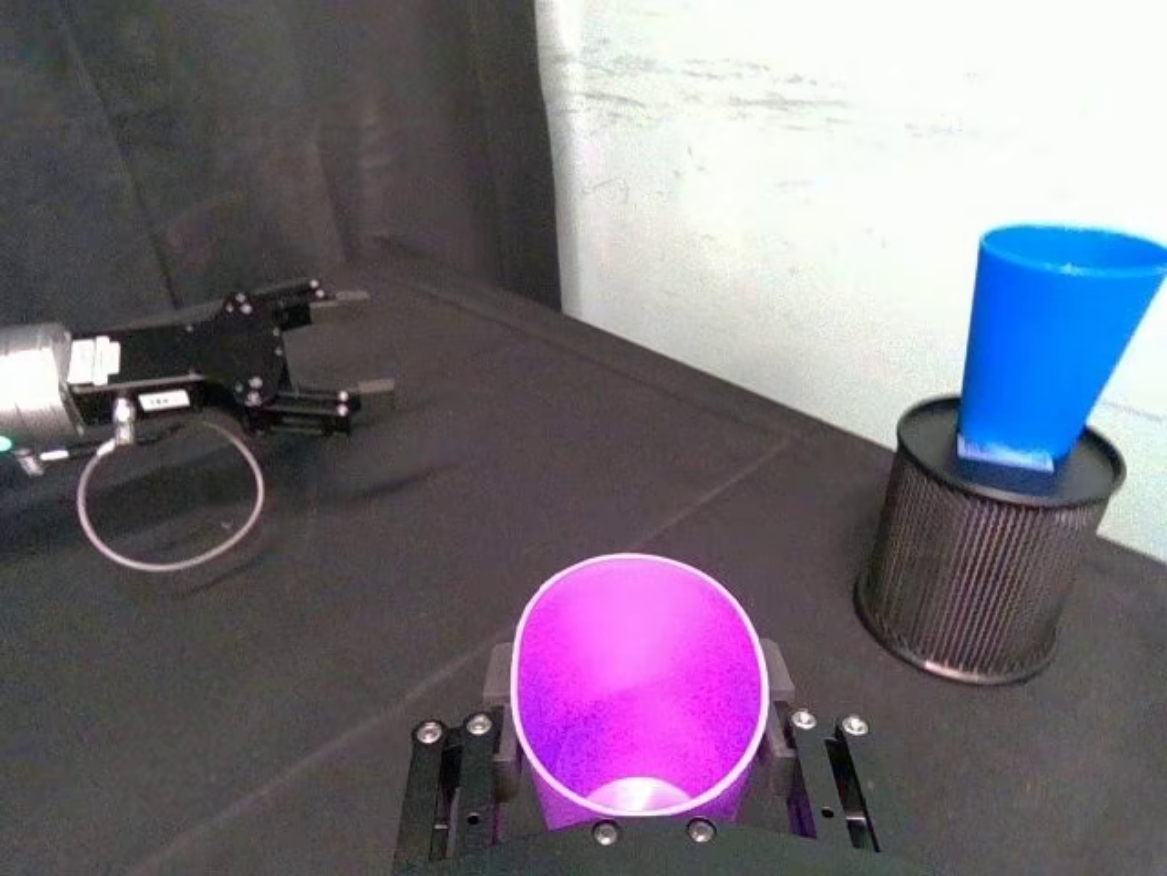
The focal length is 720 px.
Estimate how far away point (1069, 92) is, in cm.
54.1
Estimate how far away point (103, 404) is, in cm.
34.5
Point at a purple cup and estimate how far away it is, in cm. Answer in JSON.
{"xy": [639, 667], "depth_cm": 17.0}
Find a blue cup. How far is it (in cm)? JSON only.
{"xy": [1063, 296], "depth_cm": 24.6}
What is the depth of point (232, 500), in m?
0.446
